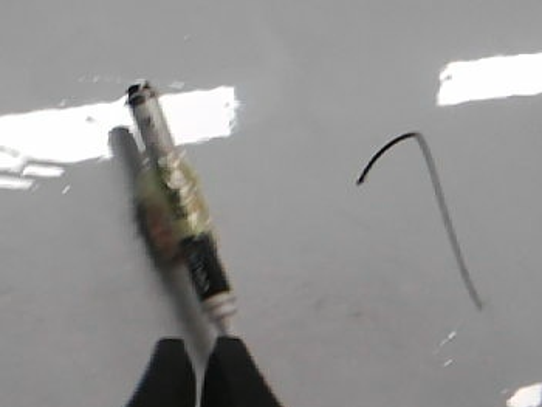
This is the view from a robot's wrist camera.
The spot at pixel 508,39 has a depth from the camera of 493 millimetres.
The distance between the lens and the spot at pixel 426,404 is 363 millimetres.
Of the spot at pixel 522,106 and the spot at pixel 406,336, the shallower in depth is the spot at pixel 406,336.
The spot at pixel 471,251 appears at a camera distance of 411 millimetres.
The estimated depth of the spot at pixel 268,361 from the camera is 339 millimetres.
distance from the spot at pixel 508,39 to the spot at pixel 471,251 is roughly 158 millimetres
